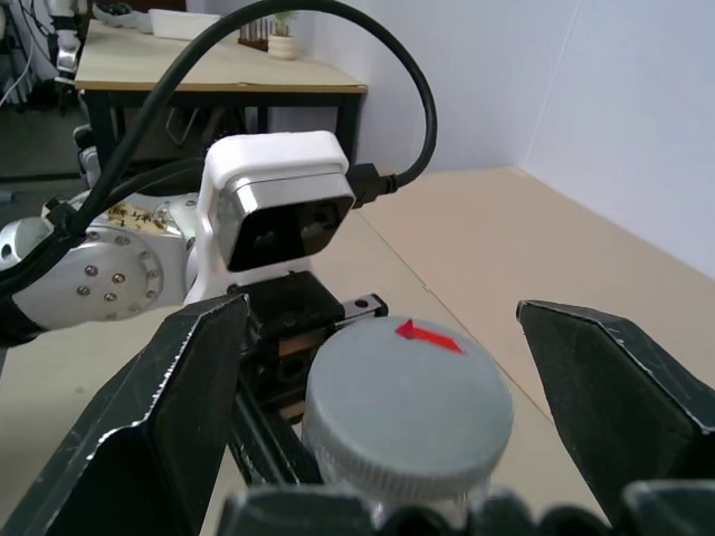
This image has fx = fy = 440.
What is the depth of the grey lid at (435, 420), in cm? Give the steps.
Real span ≈ 4.4 cm
Opposite edges: (305, 403), (511, 431)
Span in pixels = √((511 - 305)² + (431 - 403)²) = 208 px
Distance from the camera = focal length · real span / span in pixels = 440 · 4.4 / 208 = 9.3 cm
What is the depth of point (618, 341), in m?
0.071
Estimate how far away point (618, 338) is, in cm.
7.1
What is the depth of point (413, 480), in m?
0.079
